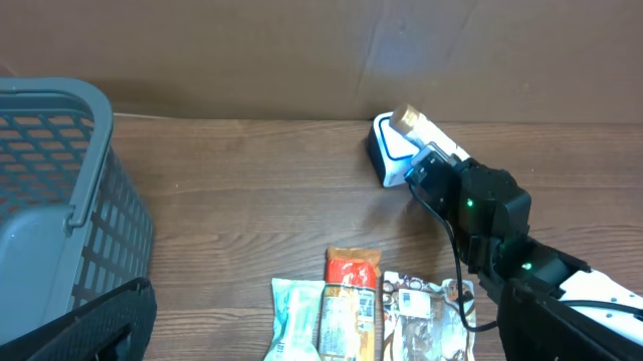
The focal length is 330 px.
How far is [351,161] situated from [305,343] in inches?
13.67

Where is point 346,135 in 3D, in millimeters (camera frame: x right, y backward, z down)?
(48, -698, -98)

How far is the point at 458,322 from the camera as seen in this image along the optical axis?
51.6 cm

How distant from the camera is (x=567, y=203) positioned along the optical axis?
672 mm

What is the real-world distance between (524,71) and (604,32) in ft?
0.41

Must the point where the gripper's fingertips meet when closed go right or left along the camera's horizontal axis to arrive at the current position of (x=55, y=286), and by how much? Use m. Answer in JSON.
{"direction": "left", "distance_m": 0.227}

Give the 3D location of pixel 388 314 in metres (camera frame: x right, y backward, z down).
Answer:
(0.103, -0.518, 0.212)

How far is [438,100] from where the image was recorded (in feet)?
2.26

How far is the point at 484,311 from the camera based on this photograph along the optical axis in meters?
0.09

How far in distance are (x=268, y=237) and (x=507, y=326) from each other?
525 mm

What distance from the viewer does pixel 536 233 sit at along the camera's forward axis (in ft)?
2.07

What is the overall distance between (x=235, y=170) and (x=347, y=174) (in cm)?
21.8

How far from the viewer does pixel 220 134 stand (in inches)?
26.35

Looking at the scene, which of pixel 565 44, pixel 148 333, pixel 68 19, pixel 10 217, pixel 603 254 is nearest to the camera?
pixel 148 333

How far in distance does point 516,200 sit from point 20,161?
0.62 meters

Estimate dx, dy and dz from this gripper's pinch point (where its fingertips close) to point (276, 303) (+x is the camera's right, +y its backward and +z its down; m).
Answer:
(-0.072, -0.413, 0.157)

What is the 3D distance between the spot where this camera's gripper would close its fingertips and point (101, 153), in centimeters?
32.3

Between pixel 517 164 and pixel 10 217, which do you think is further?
pixel 517 164

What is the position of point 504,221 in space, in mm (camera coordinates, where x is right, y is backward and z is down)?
(199, -356, 43)

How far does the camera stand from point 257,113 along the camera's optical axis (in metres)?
0.69

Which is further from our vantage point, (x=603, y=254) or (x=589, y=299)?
(x=603, y=254)

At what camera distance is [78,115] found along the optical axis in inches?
14.29

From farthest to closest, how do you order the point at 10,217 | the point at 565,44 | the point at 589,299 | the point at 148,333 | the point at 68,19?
1. the point at 565,44
2. the point at 10,217
3. the point at 68,19
4. the point at 589,299
5. the point at 148,333

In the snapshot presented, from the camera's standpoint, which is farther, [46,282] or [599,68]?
[599,68]

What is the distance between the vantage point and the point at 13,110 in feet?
1.16

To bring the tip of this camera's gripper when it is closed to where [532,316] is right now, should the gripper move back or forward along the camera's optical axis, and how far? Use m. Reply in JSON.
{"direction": "back", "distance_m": 0.028}

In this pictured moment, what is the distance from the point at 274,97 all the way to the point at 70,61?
1.168 feet
